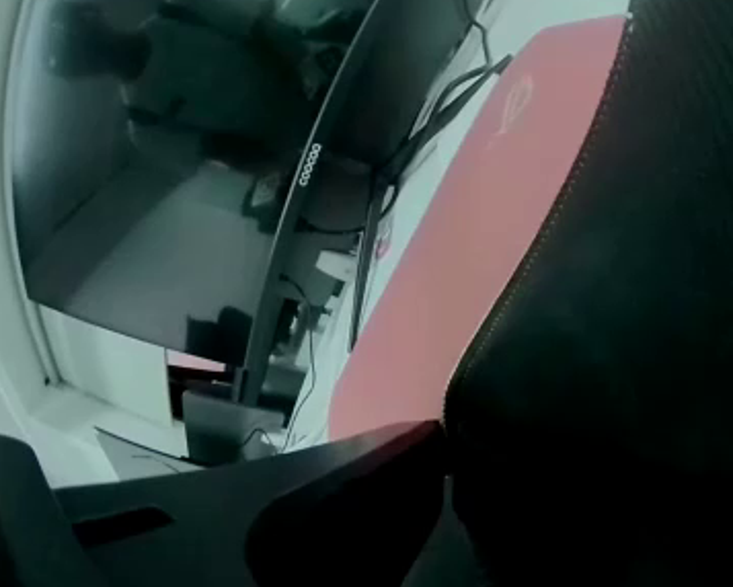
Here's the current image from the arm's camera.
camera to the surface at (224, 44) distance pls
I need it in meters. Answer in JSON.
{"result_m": 0.224}

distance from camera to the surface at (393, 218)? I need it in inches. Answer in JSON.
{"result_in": 14.4}

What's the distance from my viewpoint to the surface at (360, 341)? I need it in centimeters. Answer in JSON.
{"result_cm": 34.1}

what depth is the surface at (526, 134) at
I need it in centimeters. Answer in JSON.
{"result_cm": 14.7}

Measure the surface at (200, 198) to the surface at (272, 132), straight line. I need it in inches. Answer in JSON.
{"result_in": 4.0}

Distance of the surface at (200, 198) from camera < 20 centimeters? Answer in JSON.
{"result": false}

